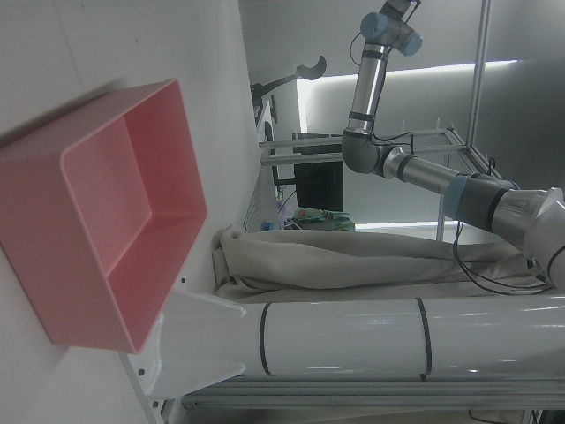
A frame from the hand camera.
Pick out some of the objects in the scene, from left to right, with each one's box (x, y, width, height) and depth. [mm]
1. pink plastic box: [0, 80, 207, 272]; 566 mm
2. metal frame: [183, 376, 382, 36]; 799 mm
3. beige cloth: [214, 226, 325, 77]; 1019 mm
4. metal frame: [260, 128, 207, 38]; 1807 mm
5. metal frame: [466, 0, 26, 147]; 1503 mm

